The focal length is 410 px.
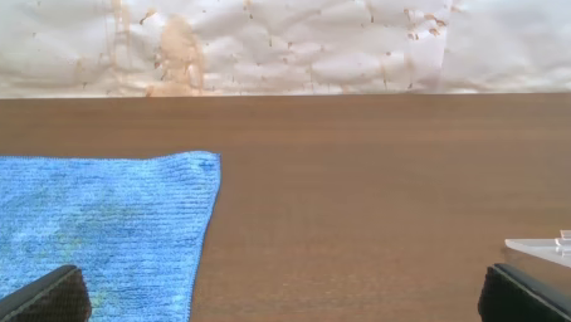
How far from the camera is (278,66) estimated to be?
59.9 centimetres

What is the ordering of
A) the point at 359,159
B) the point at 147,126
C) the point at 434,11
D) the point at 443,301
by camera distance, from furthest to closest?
the point at 434,11
the point at 147,126
the point at 359,159
the point at 443,301

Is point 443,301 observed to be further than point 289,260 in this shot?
No

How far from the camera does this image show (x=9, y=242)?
0.340m

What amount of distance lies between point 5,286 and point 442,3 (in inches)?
23.45

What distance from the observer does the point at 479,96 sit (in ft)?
2.041

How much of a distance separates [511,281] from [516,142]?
48.7cm

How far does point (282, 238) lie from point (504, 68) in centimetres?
47.6

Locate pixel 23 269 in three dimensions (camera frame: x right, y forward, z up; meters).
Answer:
(-0.205, 0.315, -0.085)

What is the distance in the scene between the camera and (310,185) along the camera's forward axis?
1.392 feet

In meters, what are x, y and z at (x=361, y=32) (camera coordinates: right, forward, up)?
(0.110, 0.581, 0.186)

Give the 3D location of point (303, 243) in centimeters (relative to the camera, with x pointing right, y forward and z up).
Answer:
(1.5, 35.3, -7.0)

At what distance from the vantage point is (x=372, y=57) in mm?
600

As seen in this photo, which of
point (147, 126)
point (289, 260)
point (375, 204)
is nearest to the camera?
point (289, 260)

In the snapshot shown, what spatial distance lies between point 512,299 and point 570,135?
54.7cm

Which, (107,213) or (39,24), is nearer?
(107,213)

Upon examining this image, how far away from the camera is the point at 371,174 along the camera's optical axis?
1.451 ft

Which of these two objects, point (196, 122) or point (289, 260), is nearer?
point (289, 260)

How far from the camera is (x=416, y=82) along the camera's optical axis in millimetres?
623

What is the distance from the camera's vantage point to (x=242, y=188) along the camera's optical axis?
0.417 meters

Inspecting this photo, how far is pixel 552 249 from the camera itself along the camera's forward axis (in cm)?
34.8

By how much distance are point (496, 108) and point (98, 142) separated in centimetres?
54.1

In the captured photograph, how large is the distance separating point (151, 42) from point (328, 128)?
11.13 inches
